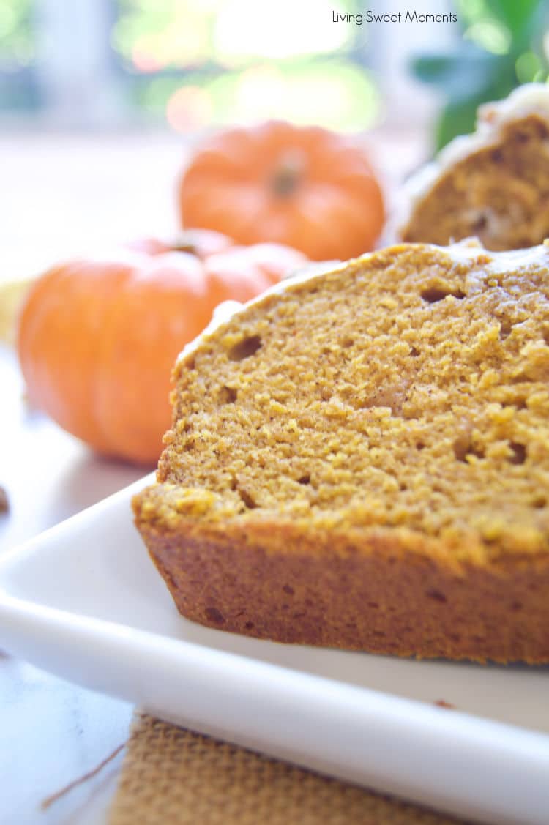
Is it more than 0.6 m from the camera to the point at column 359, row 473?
No.

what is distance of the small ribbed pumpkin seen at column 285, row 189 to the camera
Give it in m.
0.503 m.

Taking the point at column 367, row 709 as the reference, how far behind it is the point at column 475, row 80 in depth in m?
0.241 m.

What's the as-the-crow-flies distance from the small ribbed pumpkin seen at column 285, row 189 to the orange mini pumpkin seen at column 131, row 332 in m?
0.152 m.

